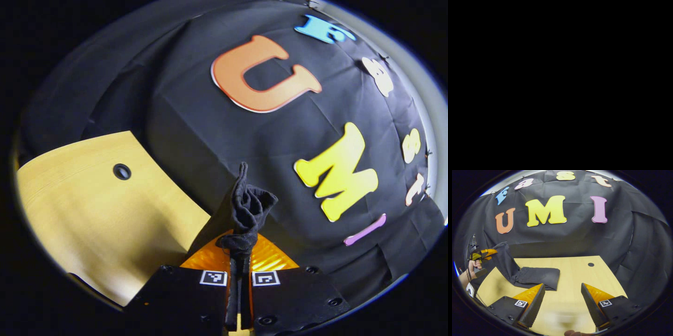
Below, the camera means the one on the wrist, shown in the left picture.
For this image, determine the depth of pixel (200, 164). [cm] Round it. Digits only.
44

Compute the norm of the vector from pixel (352, 215) to pixel (200, 164). [cm] Round it. Digits only.
61

how far is pixel (179, 133) from pixel (352, 115) in real life
[cm] Round it. Digits only.
56

Need depth of pixel (352, 215) from the camera. [cm] Round it. Digits only.
39

